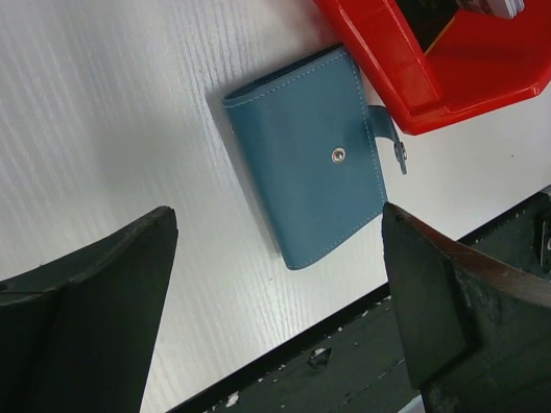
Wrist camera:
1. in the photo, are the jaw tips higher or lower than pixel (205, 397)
Higher.
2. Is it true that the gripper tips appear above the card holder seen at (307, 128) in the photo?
No.
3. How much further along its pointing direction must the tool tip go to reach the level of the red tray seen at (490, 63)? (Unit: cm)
About 9 centimetres.
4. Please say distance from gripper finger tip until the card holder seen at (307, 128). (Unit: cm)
About 7 centimetres.
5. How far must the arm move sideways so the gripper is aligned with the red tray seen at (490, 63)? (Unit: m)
Right: 0.11 metres.
